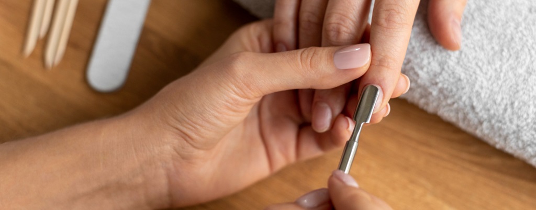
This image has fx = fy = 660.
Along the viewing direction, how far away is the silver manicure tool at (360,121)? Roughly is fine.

35 centimeters.

